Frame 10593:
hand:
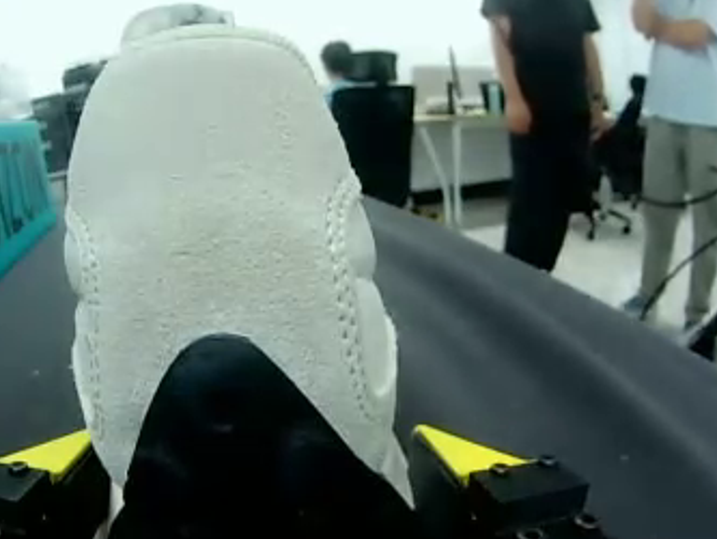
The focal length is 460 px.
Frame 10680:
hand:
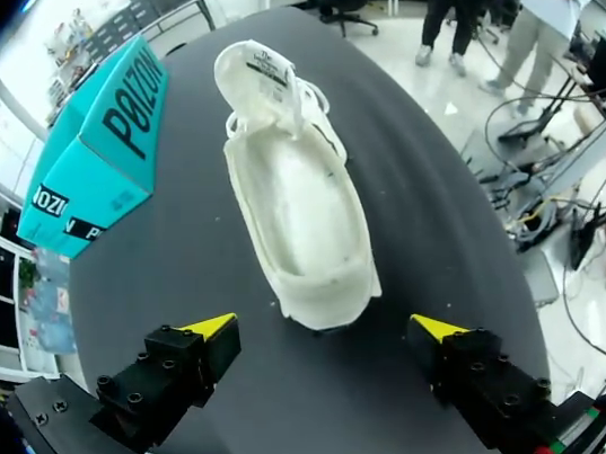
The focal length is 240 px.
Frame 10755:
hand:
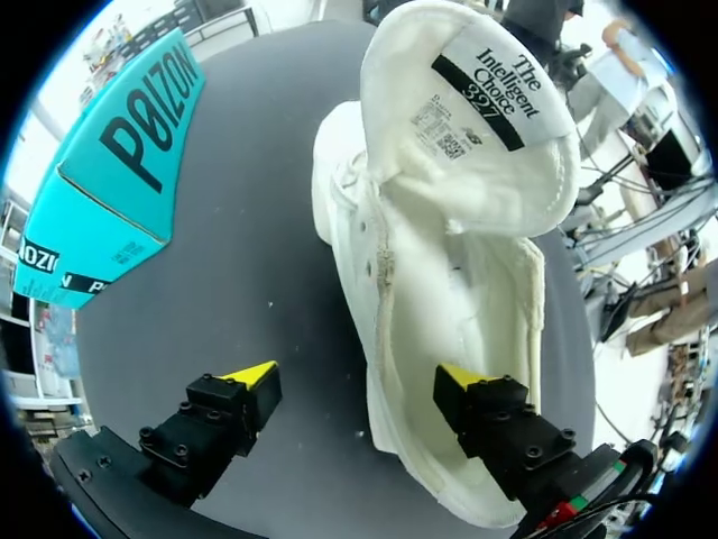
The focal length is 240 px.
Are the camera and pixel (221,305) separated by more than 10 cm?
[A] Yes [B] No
A
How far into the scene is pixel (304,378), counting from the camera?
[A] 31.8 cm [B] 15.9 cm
B
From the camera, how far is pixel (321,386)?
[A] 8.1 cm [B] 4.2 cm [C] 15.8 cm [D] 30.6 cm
C
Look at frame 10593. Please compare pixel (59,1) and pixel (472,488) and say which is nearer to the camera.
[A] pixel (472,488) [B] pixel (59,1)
A
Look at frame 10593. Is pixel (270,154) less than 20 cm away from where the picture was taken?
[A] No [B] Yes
B
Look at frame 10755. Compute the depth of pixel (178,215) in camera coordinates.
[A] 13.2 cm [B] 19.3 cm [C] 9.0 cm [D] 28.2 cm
B
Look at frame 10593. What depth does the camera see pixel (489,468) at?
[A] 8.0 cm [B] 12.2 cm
A
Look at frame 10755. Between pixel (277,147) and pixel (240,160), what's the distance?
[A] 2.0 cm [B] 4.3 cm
B
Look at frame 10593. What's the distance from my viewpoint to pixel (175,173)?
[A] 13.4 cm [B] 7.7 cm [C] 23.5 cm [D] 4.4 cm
B
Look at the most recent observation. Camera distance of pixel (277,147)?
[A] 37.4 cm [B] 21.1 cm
B
